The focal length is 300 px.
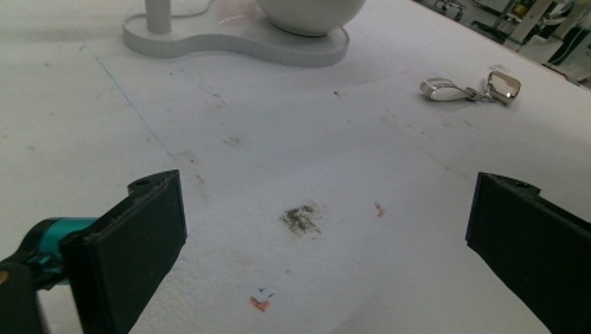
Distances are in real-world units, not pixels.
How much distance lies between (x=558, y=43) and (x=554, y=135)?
8.699 ft

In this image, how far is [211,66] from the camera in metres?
0.27

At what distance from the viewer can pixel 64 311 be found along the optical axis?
106mm

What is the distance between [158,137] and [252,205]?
79mm

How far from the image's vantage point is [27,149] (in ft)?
0.54

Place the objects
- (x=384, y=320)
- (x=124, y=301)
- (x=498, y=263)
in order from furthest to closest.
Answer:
(x=384, y=320) > (x=498, y=263) > (x=124, y=301)

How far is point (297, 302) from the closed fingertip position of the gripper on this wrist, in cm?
6.4

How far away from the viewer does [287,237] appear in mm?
166

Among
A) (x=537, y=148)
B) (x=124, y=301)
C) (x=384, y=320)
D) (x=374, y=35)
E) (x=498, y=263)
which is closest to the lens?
(x=124, y=301)

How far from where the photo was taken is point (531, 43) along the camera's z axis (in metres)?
2.05

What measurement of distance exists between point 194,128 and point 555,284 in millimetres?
199

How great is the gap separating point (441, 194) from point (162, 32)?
268 mm

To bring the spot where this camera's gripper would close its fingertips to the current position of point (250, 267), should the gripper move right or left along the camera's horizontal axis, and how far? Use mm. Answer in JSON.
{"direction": "left", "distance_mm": 32}

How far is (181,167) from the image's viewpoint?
182 millimetres

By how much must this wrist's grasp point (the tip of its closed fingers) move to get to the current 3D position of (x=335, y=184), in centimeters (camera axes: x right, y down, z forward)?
(1.7, 0.4, 9.0)

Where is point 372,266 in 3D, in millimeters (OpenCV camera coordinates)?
(42, 55, 166)

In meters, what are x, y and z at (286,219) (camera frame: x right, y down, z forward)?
(-0.005, 0.030, 0.174)

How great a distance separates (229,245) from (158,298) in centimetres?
3.9

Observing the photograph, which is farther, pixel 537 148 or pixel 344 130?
pixel 537 148

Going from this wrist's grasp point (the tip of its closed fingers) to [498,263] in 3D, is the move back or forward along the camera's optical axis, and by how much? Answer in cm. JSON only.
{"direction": "back", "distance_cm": 2.8}

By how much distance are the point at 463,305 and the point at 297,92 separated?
20.3 cm

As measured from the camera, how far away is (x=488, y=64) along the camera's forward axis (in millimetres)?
481

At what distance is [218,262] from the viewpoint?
0.15 metres

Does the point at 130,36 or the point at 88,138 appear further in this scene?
the point at 130,36

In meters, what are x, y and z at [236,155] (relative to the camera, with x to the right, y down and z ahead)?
(-0.040, -0.008, 0.201)

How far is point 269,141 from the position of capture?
219mm

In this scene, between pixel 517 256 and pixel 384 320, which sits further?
pixel 384 320
